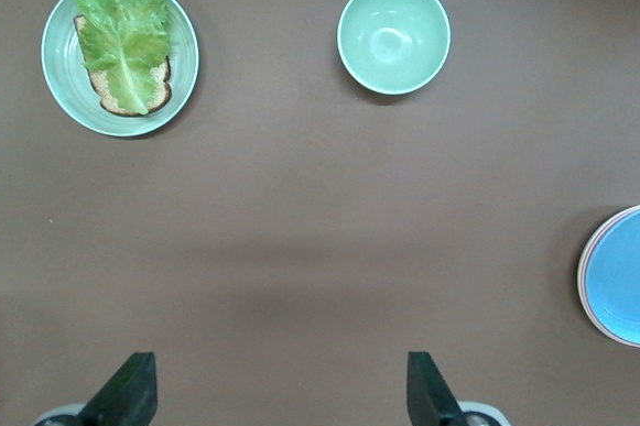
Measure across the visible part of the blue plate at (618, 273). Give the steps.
True span ≈ 16.9 cm
Edges: (619, 214), (619, 340)
Apparent span = 340 - 214 = 126 px
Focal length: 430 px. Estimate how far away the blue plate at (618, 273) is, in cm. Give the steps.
Distance = focal length × true span / apparent span = 430 × 16.9 / 126 = 57.7 cm
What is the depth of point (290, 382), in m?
0.600
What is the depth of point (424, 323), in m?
0.591
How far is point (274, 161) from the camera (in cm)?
57.0
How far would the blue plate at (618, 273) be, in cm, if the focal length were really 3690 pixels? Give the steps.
Distance = focal length × true span / apparent span = 3690 × 16.9 / 126 = 494.9 cm
